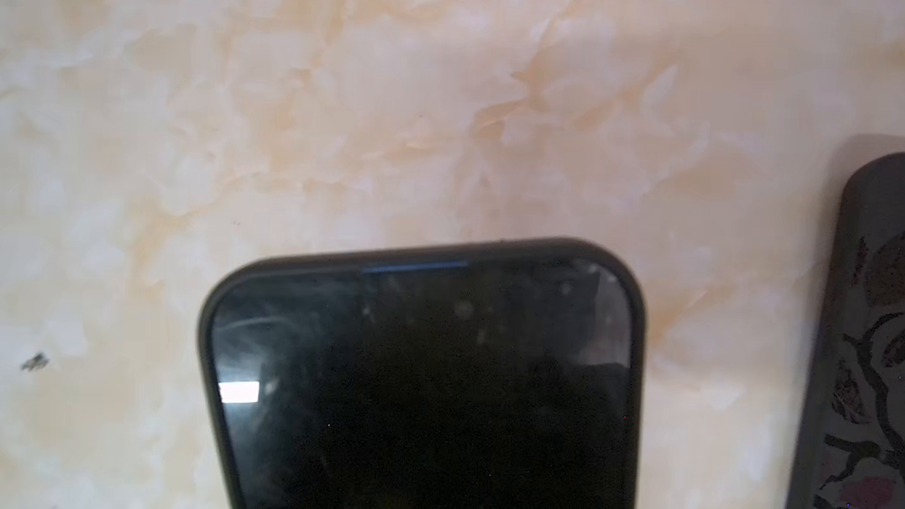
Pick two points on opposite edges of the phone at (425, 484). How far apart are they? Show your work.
True size ~ 7.7 cm
Edge pixels: (225, 484), (635, 484)
Size in the image = 635 - 225 = 410 px
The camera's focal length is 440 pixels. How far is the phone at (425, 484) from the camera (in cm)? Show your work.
Depth = focal length * true size / size in the image = 440 * 7.7 / 410 = 8.3 cm
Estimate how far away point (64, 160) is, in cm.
19.1
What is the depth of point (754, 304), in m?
0.162
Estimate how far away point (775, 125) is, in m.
0.163
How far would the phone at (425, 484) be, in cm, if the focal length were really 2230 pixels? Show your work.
Depth = focal length * true size / size in the image = 2230 * 7.7 / 410 = 41.9 cm
